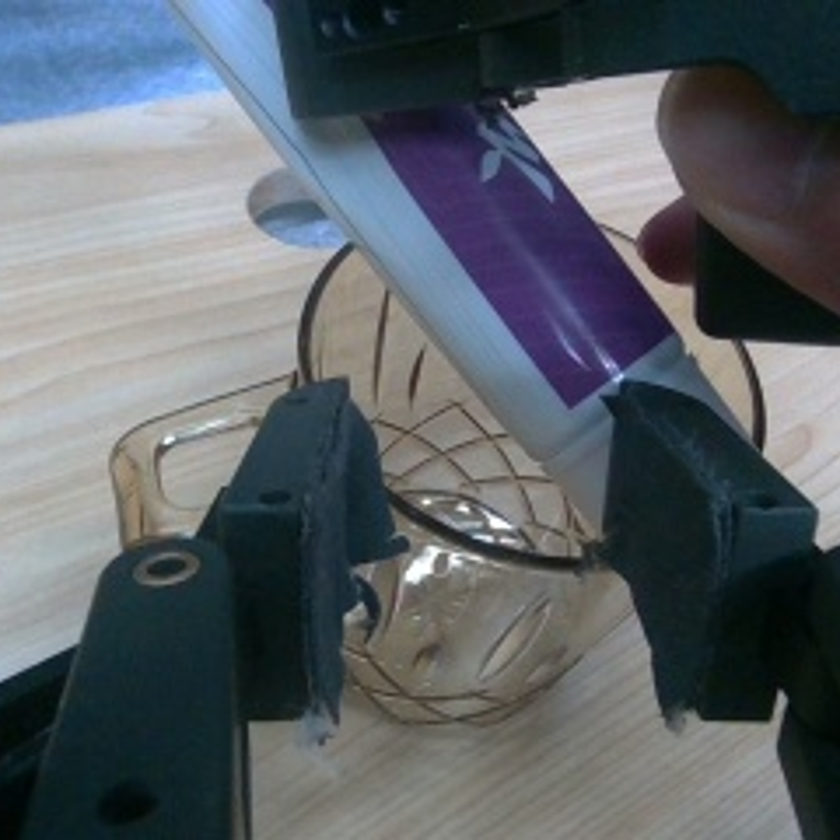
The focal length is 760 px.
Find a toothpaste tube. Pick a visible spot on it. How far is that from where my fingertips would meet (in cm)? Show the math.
Where the fingertips would meet: pixel (478, 471), depth ≈ 11.4 cm
Toothpaste tube: pixel (442, 190), depth ≈ 10.9 cm
Ahead = object depth - fingertip depth = 10.9 - 11.4 = -0.5 cm
Right of the fingertips ≈ -0.5 cm
Down from the fingertips ≈ -4.0 cm
Distance = sqrt(ahead^2 + right^2 + down^2) = sqrt((-0.5)^2 + (-0.5)^2 + (-4.0)^2) = 4.1 cm
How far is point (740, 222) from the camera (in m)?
0.07
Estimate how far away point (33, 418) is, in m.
0.22
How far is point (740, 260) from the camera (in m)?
0.09
